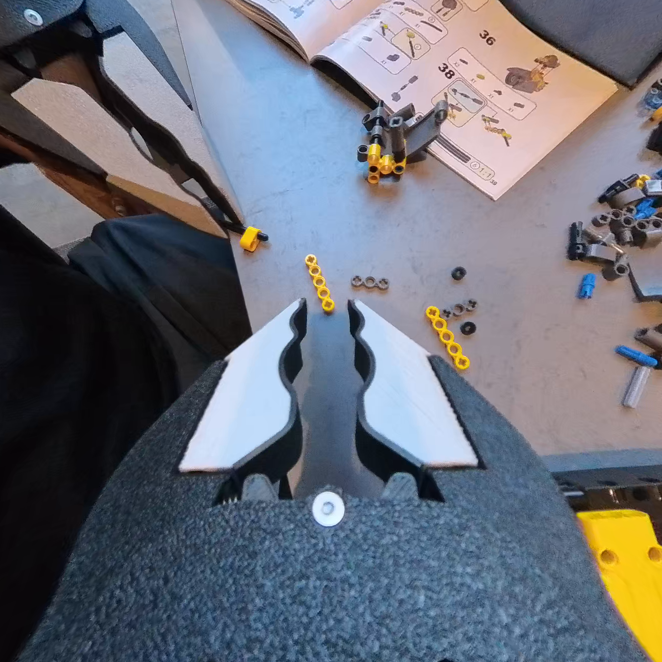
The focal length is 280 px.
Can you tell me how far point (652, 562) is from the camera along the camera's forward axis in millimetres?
97

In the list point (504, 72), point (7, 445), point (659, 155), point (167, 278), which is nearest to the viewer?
point (7, 445)

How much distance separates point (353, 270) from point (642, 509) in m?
0.166

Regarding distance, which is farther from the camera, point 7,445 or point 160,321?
point 160,321

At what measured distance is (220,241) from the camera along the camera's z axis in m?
0.320

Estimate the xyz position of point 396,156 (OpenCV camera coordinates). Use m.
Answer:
(0.040, -0.106, 0.169)

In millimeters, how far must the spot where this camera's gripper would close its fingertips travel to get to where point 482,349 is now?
90

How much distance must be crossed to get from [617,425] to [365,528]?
0.560 feet

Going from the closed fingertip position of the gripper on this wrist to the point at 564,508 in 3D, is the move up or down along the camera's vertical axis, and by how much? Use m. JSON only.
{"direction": "down", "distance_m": 0.050}

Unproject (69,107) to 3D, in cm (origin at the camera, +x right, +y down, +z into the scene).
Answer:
(-12.3, -10.5, 13.1)

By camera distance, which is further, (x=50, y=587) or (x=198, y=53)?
(x=198, y=53)

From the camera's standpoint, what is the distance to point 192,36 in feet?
0.786

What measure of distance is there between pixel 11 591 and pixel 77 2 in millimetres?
290

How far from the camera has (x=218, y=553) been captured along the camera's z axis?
0.150ft

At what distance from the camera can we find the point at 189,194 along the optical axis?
0.525 feet

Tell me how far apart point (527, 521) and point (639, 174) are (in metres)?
0.241

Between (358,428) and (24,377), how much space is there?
0.663 ft

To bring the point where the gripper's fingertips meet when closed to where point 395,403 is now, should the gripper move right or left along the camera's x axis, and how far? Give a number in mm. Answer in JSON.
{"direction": "right", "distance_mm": 19}

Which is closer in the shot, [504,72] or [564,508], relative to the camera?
[564,508]

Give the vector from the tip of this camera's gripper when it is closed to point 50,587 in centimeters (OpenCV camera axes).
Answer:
(-15.9, 16.0, 0.5)

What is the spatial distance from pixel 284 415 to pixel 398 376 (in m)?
0.037

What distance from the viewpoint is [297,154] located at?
0.201 metres

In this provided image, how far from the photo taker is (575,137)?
18.6cm

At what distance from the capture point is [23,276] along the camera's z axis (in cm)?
19.4

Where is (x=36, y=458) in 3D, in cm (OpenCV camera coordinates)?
(-16.2, 7.0, 15.3)

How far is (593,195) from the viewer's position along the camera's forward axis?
0.175m

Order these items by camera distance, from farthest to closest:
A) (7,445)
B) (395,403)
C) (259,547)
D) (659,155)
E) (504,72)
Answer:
(504,72) → (659,155) → (7,445) → (395,403) → (259,547)
